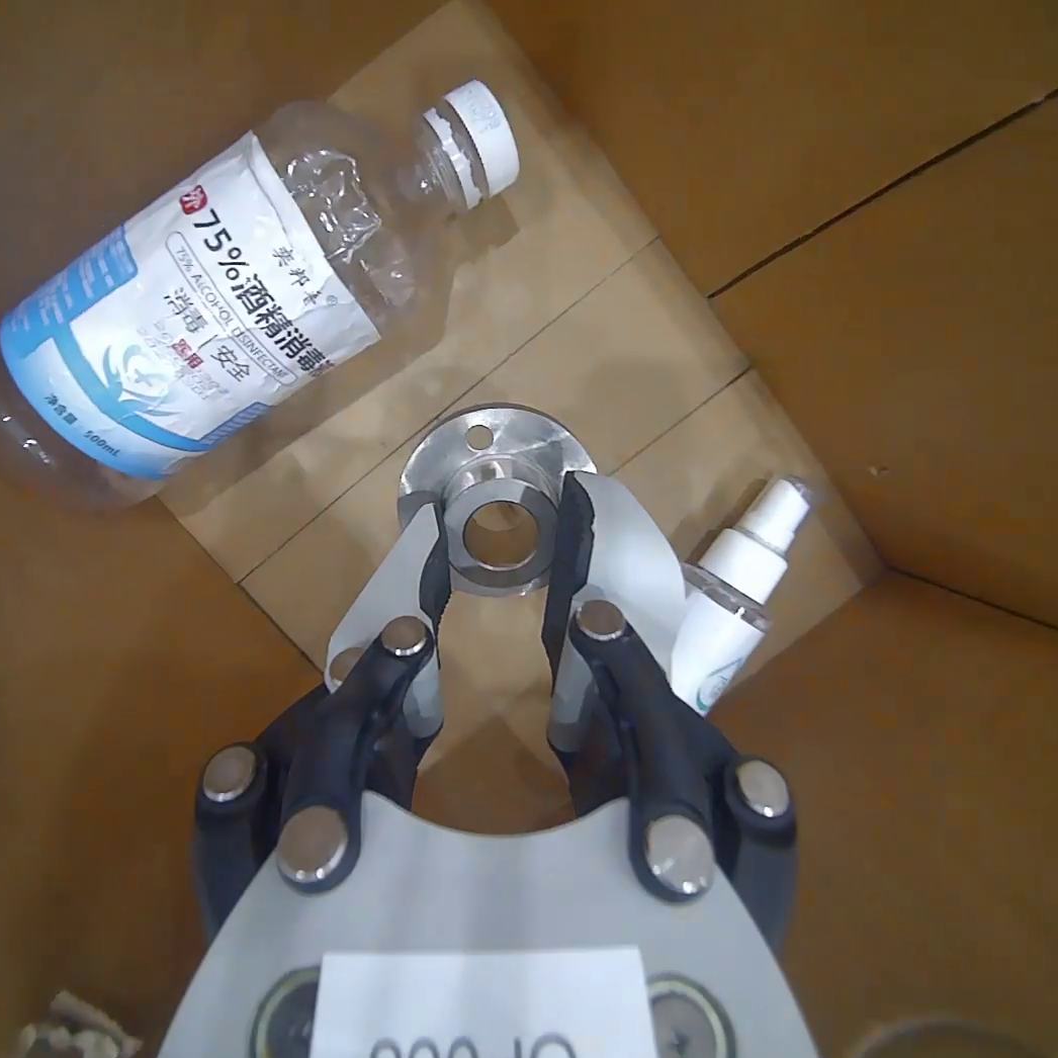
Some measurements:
What's the physical length of the bottle at pixel [302, 246]? Tell me briefly.
It's about 18.2 cm long.
Tell me the distance from the viewpoint to the bottle at pixel [302, 246]. Tell me briefly.
Roughly 12.6 cm.
